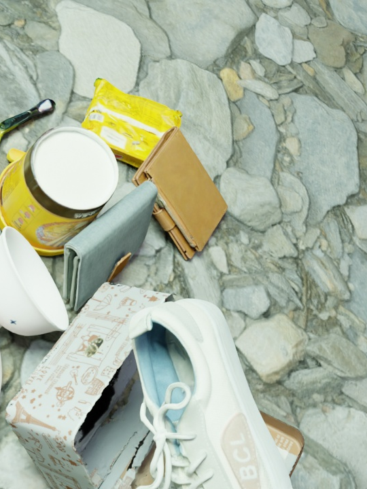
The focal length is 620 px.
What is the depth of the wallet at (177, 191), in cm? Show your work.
Edge pixels: (152, 150), (209, 238)
True span ≈ 12.9 cm
Apparent span = √((209 - 152)² + (238 - 150)²) = 105 px
Depth = focal length · true span / apparent span = 620 · 12.9 / 105 = 76.2 cm
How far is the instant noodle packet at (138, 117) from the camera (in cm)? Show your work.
Edge pixels: (94, 85), (181, 123)
True span ≈ 12.2 cm
Apparent span = √((181 - 94)² + (123 - 85)²) = 95 px
Depth = focal length · true span / apparent span = 620 · 12.2 / 95 = 79.6 cm
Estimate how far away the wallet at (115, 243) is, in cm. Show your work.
Edge pixels: (64, 283), (157, 192)
True span ≈ 14.0 cm
Apparent span = √((157 - 64)² + (283 - 192)²) = 130 px
Depth = focal length · true span / apparent span = 620 · 14.0 / 130 = 66.8 cm
